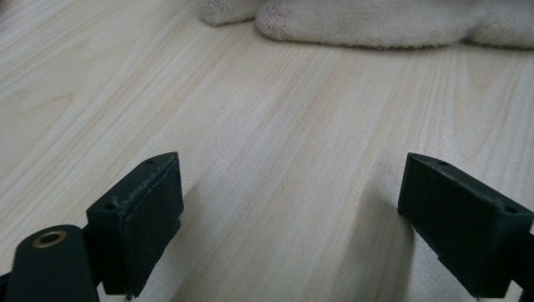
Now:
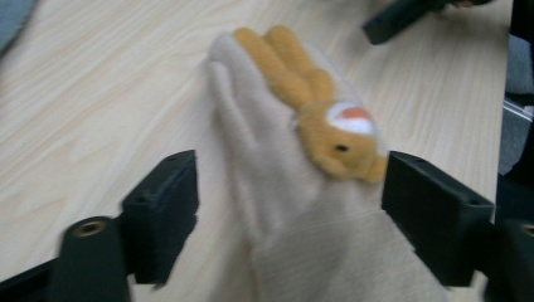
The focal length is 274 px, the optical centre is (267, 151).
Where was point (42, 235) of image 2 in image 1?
[45, 130]
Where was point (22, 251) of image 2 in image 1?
[23, 144]
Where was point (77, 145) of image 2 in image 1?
[88, 45]
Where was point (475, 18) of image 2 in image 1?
out of view
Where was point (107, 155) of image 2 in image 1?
[121, 52]
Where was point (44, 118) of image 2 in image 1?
[55, 23]
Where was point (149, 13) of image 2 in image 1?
out of view
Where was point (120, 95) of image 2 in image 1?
out of view
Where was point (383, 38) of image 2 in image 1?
moved
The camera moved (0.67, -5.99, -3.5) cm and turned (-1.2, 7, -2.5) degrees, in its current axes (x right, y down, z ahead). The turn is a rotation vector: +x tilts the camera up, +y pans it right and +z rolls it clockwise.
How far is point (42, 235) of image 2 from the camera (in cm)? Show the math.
Same point in image 1: (45, 130)
Lens distortion: small
Without the rotation = (45, 130) rotated by (1.2, -7, 2.5) degrees = (-16, 110)
Shift in y = 110 − 235 = -125 px
Pixels from centre = 110 − 151 = -41 px
Depth = (focal length × move down − pixels from centre × move ahead) ÷ shift = (274 × (-5.99) − (-41) × (-3.5)) ÷ (-125) = (-1641.26 − 143.5) ÷ (-125) = -1784.76 ÷ (-125) = 14.3 cm
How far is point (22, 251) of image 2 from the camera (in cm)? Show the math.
Same point in image 1: (23, 144)
Lens distortion: small
Without the rotation = (23, 144) rotated by (1.2, -7, 2.5) degrees = (-44, 124)
Shift in y = 124 − 251 = -127 px
Pixels from centre = 124 − 151 = -27 px
Depth = (focal length × move down − pixels from centre × move ahead) ÷ shift = (274 × (-5.99) − (-27) × (-3.5)) ÷ (-127) = (-1641.26 − 94.5) ÷ (-127) = -1735.76 ÷ (-127) = 13.7 cm
